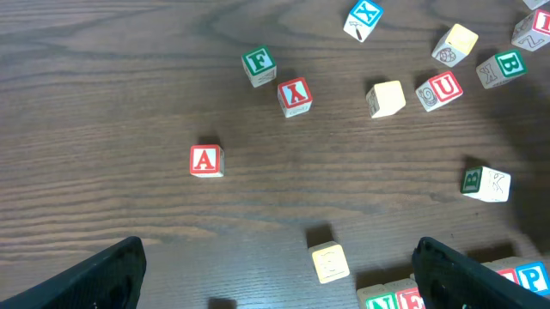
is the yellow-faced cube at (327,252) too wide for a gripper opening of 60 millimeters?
No
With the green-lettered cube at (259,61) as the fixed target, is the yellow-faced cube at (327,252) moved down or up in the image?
up
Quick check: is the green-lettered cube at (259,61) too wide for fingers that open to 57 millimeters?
No
